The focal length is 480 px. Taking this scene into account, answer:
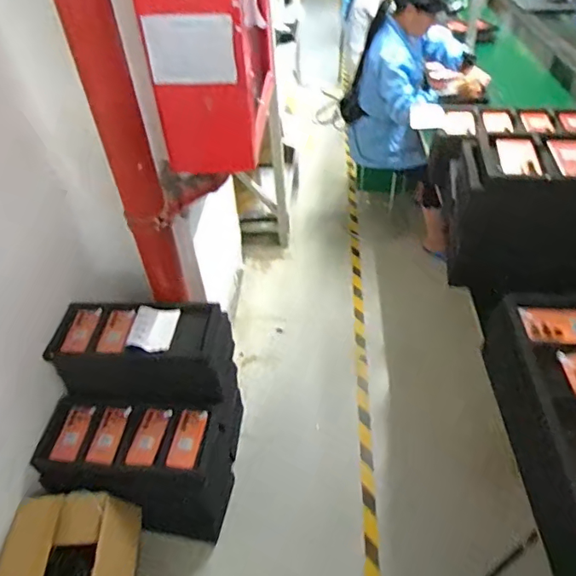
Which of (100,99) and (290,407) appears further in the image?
(290,407)

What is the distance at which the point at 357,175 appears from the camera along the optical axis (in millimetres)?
2857

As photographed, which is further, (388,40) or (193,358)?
(388,40)

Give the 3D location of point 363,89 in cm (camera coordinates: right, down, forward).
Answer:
(33.5, -87.9, 212.0)

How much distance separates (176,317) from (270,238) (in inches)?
46.99

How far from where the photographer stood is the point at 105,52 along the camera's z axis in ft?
3.713

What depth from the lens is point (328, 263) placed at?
288.2 cm

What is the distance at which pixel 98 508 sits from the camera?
4.221 feet

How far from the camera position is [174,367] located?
1423 millimetres

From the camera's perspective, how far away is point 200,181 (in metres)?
1.457

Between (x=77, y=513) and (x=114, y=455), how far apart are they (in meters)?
0.165

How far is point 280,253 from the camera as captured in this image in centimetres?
265.5

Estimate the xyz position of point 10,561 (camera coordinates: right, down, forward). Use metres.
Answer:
(-0.688, 0.679, 1.185)

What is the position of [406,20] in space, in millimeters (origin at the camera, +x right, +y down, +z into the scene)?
(497, -1126, 2014)

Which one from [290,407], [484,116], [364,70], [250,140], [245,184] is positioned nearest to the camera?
[250,140]

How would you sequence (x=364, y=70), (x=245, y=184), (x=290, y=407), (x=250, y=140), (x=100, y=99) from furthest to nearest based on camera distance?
(x=245, y=184), (x=364, y=70), (x=290, y=407), (x=250, y=140), (x=100, y=99)

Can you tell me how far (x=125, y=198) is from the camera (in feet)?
4.678

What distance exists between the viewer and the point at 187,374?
4.677ft

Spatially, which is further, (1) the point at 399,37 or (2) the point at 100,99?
(1) the point at 399,37

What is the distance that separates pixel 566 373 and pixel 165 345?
1033 mm

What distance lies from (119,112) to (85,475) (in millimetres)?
993

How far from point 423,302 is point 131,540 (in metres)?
2.109

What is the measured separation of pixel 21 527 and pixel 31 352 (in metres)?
0.480
